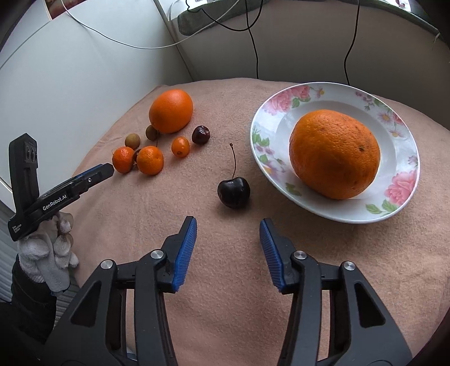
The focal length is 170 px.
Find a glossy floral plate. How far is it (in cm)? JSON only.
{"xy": [371, 209], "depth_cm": 9.0}
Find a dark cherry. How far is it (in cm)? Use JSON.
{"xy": [200, 135], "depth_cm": 20.8}
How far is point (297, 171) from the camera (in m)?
0.12
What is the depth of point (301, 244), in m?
0.12
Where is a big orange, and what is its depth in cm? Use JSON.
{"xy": [333, 151], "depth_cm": 8.6}
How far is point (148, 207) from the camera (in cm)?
18.2
